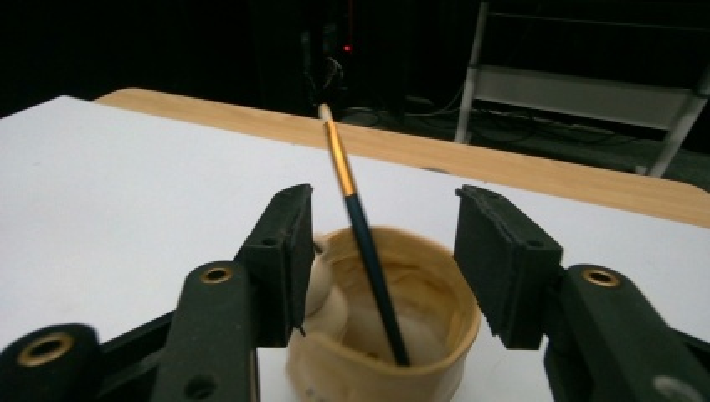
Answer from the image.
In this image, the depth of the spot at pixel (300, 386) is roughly 6.3 inches.
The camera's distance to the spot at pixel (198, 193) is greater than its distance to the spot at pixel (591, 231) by 2.3 inches.
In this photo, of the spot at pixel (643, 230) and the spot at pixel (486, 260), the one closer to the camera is the spot at pixel (486, 260).
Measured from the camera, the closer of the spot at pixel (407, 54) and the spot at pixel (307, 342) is the spot at pixel (307, 342).
